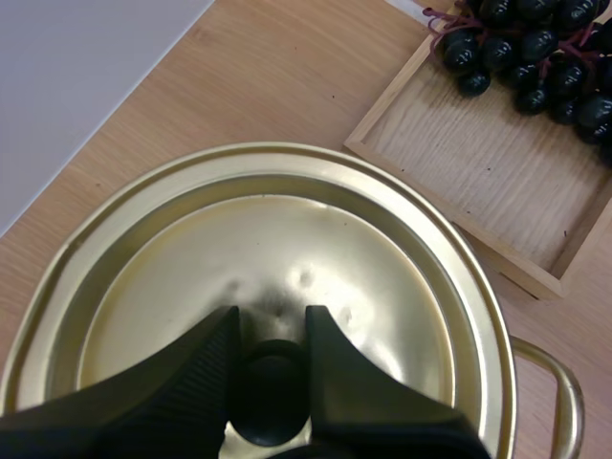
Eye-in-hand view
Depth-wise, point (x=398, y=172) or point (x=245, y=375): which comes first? point (x=245, y=375)
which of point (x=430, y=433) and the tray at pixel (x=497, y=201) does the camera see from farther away tray at pixel (x=497, y=201)
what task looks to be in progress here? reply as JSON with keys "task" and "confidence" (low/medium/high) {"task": "gripper positioned over a round gold-coloured metal pan or tray, possibly to pick up or place a dark object", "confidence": "low"}
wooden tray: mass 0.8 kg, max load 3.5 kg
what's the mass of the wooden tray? 0.8 kg
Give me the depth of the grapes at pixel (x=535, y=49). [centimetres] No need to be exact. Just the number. 21
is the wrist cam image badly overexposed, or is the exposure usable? exposure is usable
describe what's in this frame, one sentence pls A dark gripper reaches over a round gold-coloured metal pan or tray with a side handle, next to a square wooden tray holding dark grapes on a wood-look surface.
